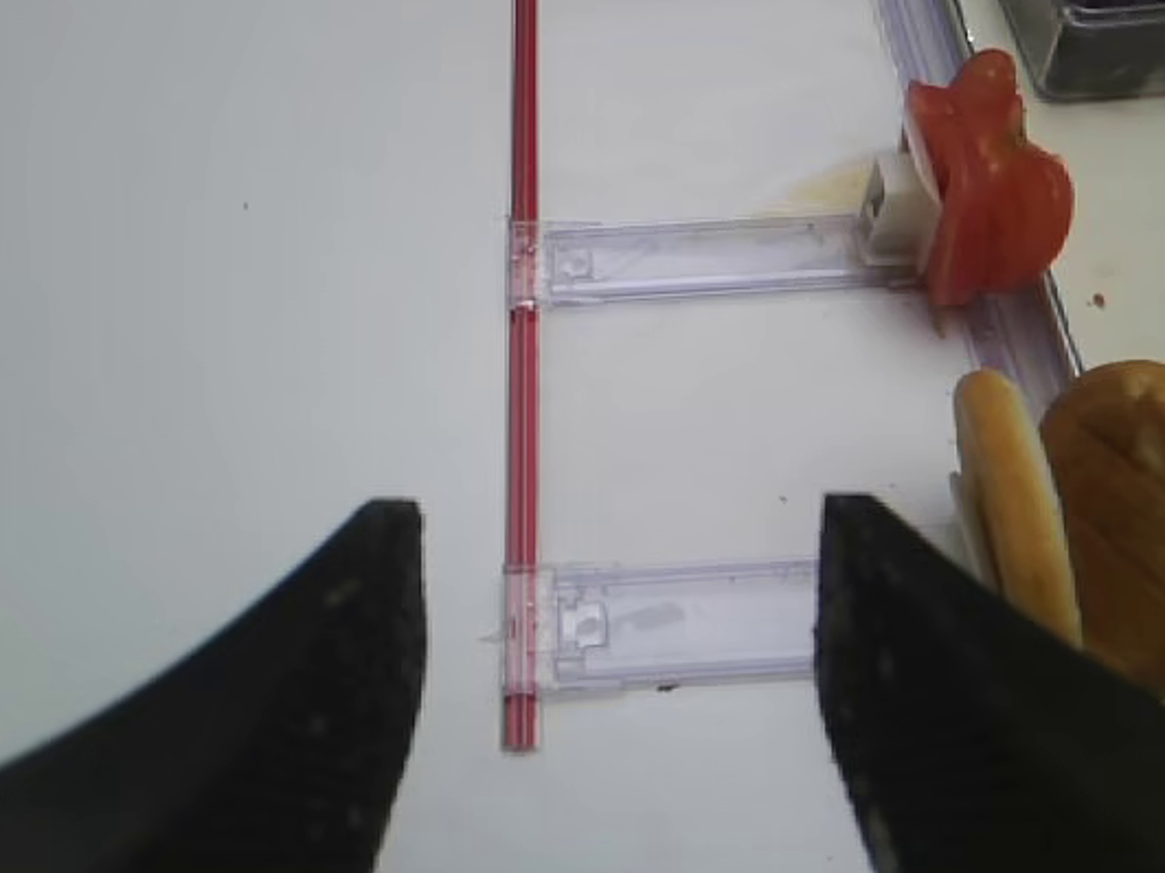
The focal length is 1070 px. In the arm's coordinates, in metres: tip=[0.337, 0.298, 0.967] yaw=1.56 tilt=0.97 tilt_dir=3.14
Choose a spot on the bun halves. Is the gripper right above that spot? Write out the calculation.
Bun halves: pixel (1109, 518)
Spot straight below the gripper: (625, 859)
Offset right in the image: about 0.130 m
Offset up in the image: about 0.072 m
Image right, in the arm's axes = (cos(yaw), sin(yaw)) = (cos(1.56), sin(1.56)) = (0.011, 1.000)
Image up, in the arm's axes = (-sin(yaw), cos(yaw)) = (-1.000, 0.011)
Move = offset right * image right + offset up * image up = 0.130 * (0.011, 1.000) + 0.072 * (-1.000, 0.011) = (-0.071, 0.131) m
Goal = tip + move = (0.337, 0.298) + (-0.071, 0.131) = (0.266, 0.429) m
Distance to move = sqrt((-0.071)^2 + 0.131^2) = 0.149 m
Lined up (within 0.02 m)? 0.149 >= 0.02, so no
